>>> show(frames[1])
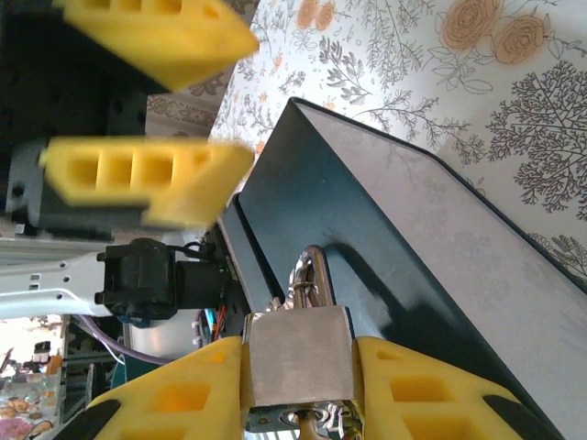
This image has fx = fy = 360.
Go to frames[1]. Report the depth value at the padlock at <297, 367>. 82 mm.
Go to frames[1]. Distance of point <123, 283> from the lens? 386 mm.
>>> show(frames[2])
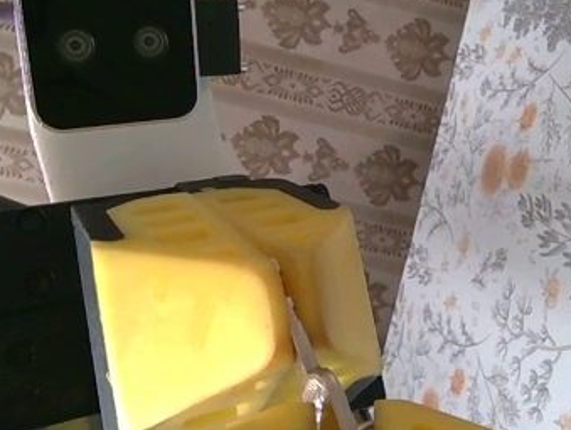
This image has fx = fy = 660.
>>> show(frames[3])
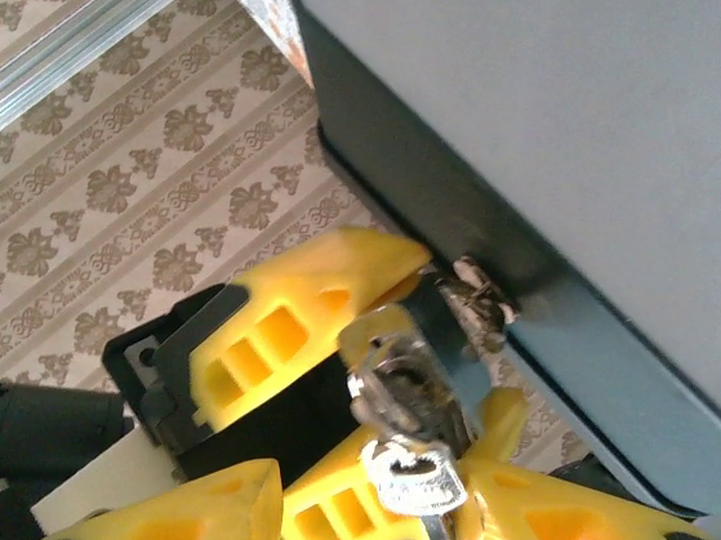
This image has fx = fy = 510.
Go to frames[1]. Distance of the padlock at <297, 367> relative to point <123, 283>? 358 mm.
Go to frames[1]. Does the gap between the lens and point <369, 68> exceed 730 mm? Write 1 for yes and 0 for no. 0
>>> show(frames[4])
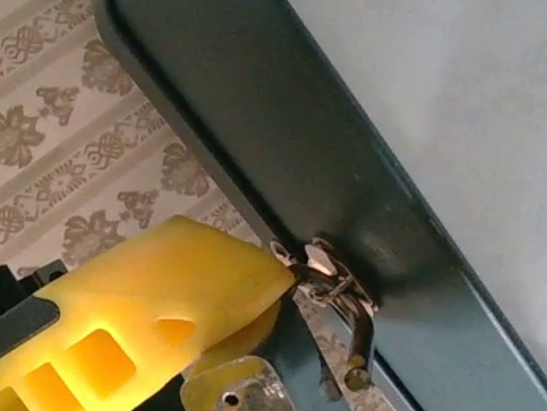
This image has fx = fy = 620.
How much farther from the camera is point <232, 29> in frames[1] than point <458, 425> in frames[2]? 40 mm.
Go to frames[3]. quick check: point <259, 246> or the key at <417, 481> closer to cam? The key at <417, 481>.
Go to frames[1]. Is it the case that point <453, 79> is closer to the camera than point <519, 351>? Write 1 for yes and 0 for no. 0
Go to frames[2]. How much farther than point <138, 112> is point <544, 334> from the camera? 212 mm.
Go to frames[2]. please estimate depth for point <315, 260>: 105 mm.
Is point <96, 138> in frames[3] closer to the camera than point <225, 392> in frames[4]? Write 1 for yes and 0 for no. 0
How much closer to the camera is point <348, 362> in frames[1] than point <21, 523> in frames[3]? 29 mm.
